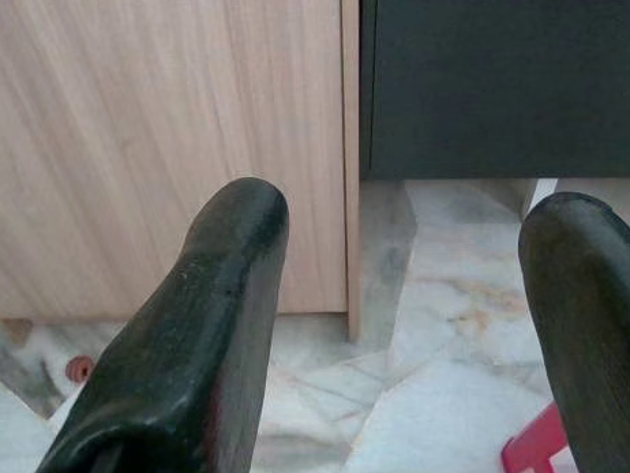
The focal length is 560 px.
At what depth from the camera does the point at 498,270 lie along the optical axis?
3.419ft

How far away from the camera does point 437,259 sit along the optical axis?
1.07m

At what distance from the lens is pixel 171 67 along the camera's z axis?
1.840 ft

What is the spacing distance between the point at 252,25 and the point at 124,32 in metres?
0.12

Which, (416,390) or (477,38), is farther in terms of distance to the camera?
(416,390)

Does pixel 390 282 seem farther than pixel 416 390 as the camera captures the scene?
Yes

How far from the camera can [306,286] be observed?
84.0 cm

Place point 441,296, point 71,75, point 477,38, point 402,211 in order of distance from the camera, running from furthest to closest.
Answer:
point 402,211 → point 441,296 → point 477,38 → point 71,75

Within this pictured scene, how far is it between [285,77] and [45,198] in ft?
1.16

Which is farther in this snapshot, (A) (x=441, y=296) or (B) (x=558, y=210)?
(A) (x=441, y=296)

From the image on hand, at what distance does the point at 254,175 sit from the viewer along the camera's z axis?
0.67 m

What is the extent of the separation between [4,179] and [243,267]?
2.331 feet

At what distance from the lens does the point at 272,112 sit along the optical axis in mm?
600

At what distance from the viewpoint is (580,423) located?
81 mm

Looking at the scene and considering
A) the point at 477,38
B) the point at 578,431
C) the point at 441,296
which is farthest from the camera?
the point at 441,296

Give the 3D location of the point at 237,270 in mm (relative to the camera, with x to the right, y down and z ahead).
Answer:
(-10, 4, 75)

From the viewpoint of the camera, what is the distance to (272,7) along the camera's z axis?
1.665ft

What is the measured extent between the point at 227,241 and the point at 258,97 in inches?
20.74

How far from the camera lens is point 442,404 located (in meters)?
0.87

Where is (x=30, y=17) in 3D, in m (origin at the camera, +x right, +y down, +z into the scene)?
(-0.264, -0.205, 0.524)

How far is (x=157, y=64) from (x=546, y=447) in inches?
25.00

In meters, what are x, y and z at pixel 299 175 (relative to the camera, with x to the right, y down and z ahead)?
(-0.018, -0.075, 0.669)

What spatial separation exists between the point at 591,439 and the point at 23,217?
776mm
